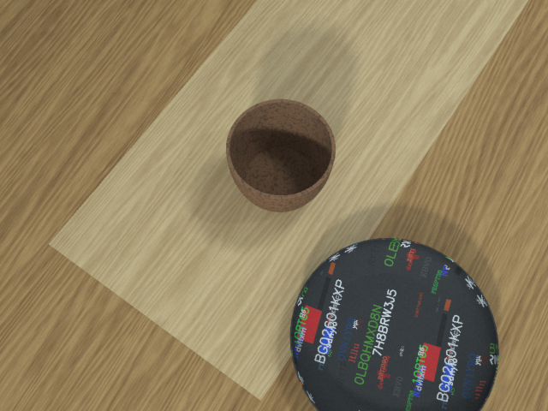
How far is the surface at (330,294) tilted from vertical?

approximately 72 degrees

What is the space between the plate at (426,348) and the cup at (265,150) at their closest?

approximately 4.2 centimetres

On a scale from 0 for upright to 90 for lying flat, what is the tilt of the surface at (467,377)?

approximately 67 degrees

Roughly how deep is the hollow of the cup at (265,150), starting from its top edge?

approximately 5.6 centimetres

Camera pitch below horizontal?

approximately 70 degrees

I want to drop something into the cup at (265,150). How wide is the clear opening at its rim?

approximately 7.3 centimetres

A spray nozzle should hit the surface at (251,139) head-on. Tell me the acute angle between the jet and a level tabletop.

approximately 13 degrees

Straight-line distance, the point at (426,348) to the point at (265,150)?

approximately 19.7 centimetres

